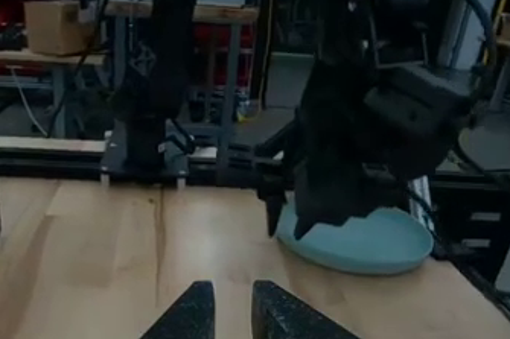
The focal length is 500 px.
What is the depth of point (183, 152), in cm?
75.4
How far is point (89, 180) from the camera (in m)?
0.70
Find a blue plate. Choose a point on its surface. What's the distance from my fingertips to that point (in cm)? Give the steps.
Where the fingertips would meet: at (241, 308), depth: about 11.0 cm
Blue plate: at (379, 245), depth: about 58.8 cm
Ahead = object depth - fingertip depth = 58.8 - 11.0 = 47.8 cm
Right of the fingertips: about 21.0 cm
Down from the fingertips: about 0.9 cm
Distance = sqrt(ahead^2 + right^2 + down^2) = sqrt(47.8^2 + 21.0^2 + 0.9^2) = 52.2 cm
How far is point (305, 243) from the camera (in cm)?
54.0
